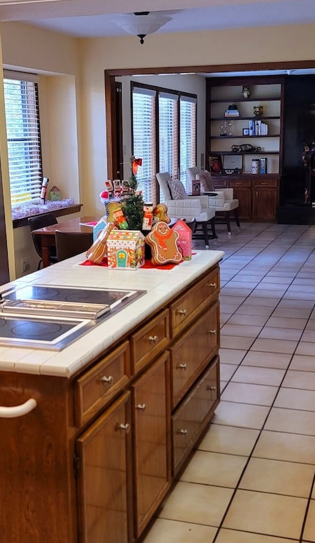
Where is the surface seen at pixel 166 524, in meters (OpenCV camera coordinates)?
(0.03, 0.96, 2.59)

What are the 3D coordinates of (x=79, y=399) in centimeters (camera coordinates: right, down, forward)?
(-21, 34, 182)

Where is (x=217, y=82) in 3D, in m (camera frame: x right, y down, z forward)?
(1.06, -3.33, 12.21)

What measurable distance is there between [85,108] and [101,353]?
18.7 feet

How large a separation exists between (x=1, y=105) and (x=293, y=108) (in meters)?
8.38

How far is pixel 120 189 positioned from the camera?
3347 mm

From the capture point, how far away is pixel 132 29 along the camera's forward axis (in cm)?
546

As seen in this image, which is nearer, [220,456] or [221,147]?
[220,456]

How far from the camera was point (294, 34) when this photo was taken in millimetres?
6664

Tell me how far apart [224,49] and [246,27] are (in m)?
0.31

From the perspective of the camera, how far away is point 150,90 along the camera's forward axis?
966 cm

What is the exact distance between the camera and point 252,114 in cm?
1219

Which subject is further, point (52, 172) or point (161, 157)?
point (161, 157)

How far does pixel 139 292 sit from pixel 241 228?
8552mm

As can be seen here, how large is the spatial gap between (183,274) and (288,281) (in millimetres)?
4100

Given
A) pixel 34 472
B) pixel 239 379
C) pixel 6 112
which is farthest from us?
pixel 6 112

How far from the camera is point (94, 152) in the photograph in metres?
7.32

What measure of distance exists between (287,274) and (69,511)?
5.59m

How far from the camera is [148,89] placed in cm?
957

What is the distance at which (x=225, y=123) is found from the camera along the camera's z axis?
1245 centimetres

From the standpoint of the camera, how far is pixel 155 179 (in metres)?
10.2

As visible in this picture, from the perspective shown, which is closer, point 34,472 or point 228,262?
point 34,472

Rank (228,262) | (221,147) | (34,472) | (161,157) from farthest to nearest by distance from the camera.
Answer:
(221,147) → (161,157) → (228,262) → (34,472)
